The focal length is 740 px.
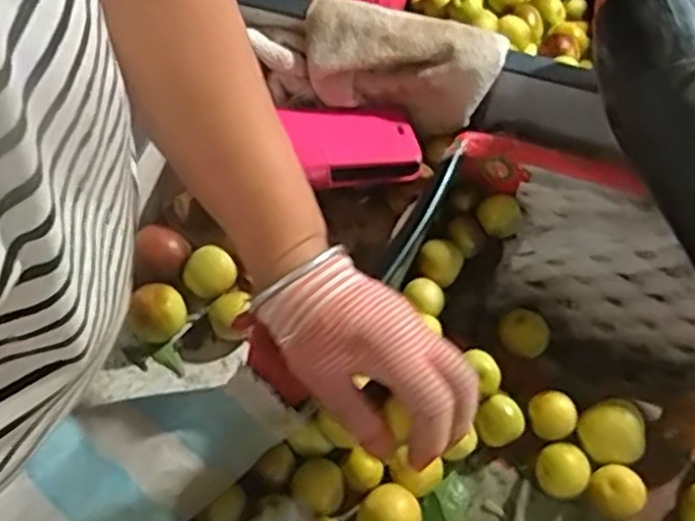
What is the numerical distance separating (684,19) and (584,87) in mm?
83

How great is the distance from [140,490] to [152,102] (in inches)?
8.10

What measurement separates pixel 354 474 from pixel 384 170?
219mm

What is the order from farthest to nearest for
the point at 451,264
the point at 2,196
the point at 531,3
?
1. the point at 531,3
2. the point at 451,264
3. the point at 2,196

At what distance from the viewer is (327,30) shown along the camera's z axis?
575mm

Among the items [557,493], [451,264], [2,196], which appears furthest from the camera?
[451,264]

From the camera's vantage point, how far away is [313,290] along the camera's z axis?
1.307ft

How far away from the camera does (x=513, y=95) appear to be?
22.99 inches

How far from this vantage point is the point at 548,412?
0.49 metres

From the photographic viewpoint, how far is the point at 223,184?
0.40 m

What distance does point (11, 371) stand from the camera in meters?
0.31

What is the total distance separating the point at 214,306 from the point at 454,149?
0.680 feet

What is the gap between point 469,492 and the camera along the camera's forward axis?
1.598 ft

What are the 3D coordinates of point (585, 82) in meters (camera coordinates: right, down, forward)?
(0.173, -0.130, 0.540)

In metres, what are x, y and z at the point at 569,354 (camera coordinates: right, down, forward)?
(0.181, 0.077, 0.604)

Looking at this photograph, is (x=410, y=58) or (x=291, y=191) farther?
(x=410, y=58)

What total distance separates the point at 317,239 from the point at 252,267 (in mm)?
40

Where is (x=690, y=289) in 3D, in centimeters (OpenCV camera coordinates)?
(26.6, 2.3, 57.5)

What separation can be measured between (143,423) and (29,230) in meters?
0.20

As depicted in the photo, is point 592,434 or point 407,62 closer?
point 592,434

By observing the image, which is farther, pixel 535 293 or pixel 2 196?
pixel 535 293

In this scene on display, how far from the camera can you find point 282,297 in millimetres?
402

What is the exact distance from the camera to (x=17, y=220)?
0.25 metres
